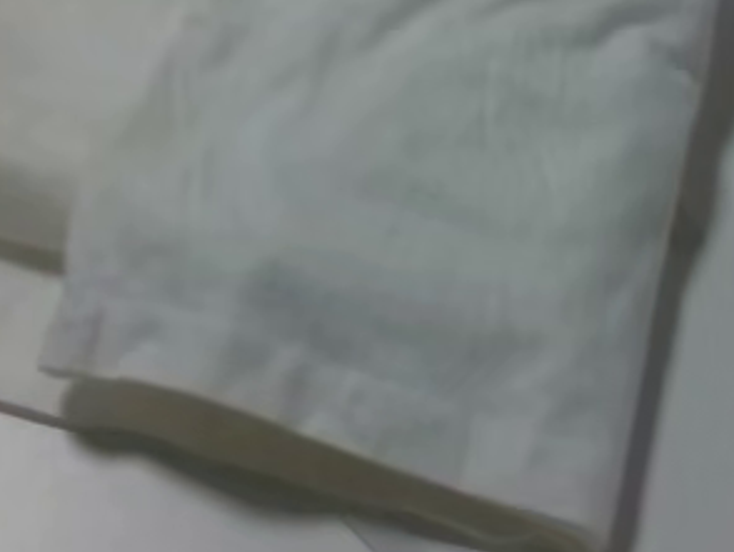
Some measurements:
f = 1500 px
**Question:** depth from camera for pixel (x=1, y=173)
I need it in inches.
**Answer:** The depth is 16.0 in.

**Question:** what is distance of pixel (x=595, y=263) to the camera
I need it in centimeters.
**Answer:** Its depth is about 39.2 cm.

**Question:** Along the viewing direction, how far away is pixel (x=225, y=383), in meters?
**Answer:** I'd say 0.365 m.

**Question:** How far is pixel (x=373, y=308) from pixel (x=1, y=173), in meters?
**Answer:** roughly 0.109 m

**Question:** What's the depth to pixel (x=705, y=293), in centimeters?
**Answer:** Roughly 42.7 cm from the viewpoint.

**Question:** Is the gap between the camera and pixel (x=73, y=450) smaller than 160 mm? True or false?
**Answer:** False.

